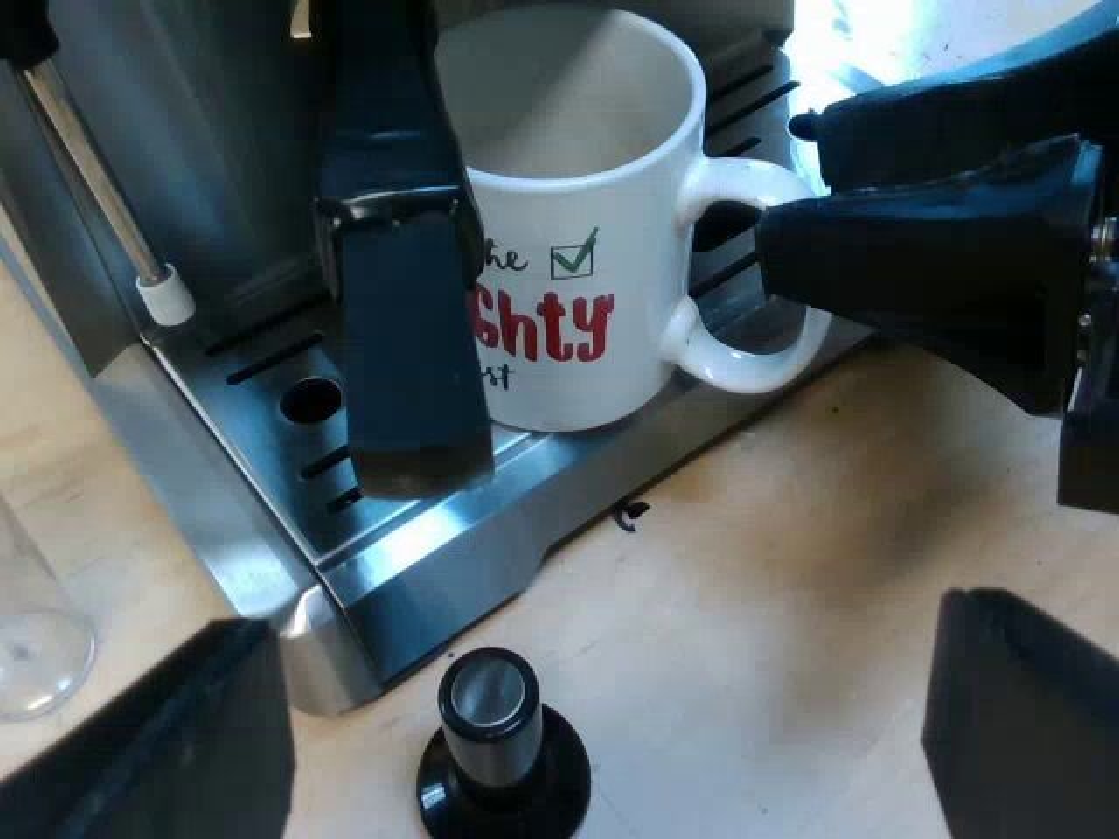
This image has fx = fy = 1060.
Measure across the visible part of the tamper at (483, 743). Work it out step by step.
Actual size ≈ 4.4 cm
Edge pixels: (429, 743), (581, 743)
Apparent size = 581 − 429 = 152 px
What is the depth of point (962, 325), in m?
0.222
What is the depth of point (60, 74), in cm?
26.5
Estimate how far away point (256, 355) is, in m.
0.345
